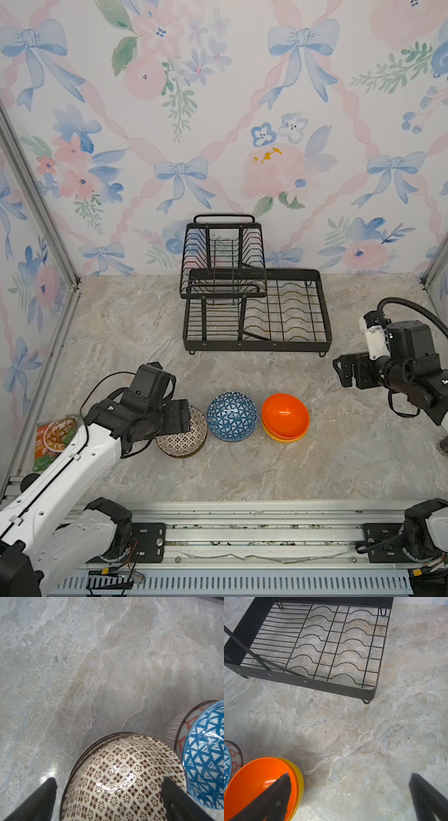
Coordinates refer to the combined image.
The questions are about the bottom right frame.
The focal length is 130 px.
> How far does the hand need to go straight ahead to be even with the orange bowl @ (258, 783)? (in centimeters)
About 8.5 centimeters.
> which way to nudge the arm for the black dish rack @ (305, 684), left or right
That's left.
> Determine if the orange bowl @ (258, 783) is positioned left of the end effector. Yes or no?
Yes
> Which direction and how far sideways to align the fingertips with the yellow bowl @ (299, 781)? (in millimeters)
Approximately 83 millimeters left.
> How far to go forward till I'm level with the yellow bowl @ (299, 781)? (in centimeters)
That'd be 7.7 centimeters.
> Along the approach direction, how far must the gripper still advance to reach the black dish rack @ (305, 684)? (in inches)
9.2 inches from the fingertips.
